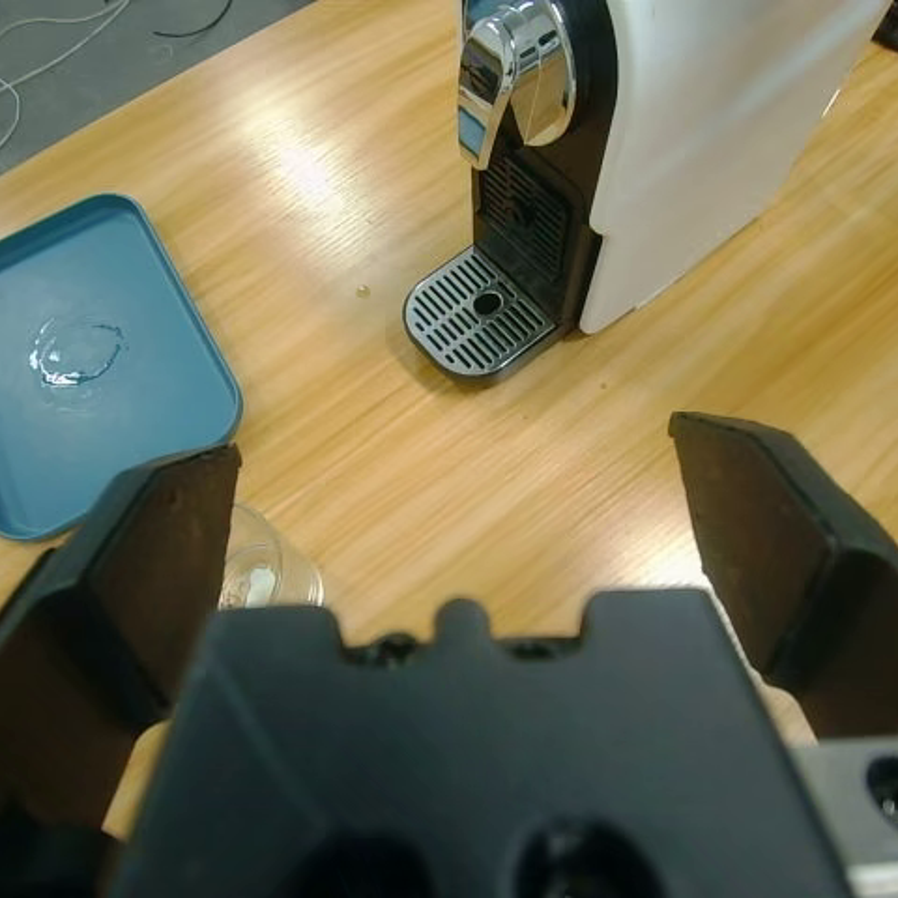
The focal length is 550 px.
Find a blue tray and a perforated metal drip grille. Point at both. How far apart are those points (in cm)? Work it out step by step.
Blue tray: pixel (81, 365), depth ≈ 37.9 cm
Perforated metal drip grille: pixel (468, 317), depth ≈ 35.5 cm
Gap in the image plane ≈ 26.6 cm
Depth gap = 37.9 − 35.5 = 2.4 cm
Straight-line distance = √(gap in the image plane² + depth gap²) = √(26.6² + 2.4²) = 26.7 cm
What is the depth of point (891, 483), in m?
0.335
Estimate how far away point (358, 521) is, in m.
0.340
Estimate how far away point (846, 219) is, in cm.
39.9
